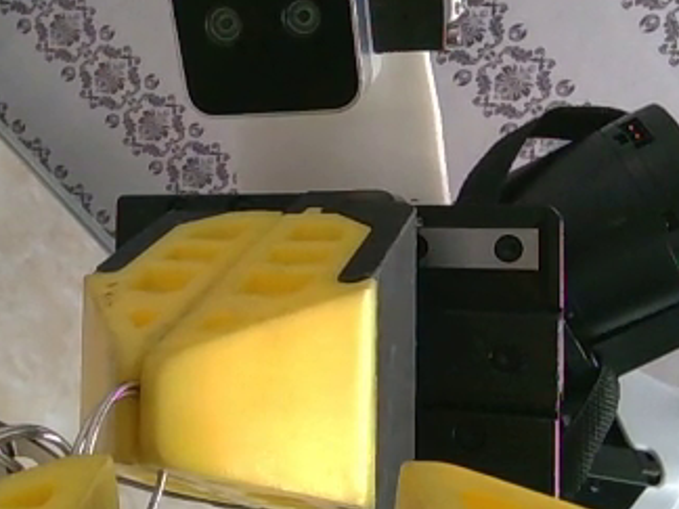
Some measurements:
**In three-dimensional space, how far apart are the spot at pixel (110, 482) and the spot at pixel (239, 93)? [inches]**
About 4.4 in

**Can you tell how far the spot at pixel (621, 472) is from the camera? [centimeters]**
About 28.9 cm

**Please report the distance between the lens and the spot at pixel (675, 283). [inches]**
About 9.5 in

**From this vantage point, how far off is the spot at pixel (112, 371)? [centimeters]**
About 11.2 cm

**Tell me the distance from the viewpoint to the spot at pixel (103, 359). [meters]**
About 0.119 m

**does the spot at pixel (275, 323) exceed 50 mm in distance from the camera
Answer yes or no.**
Yes

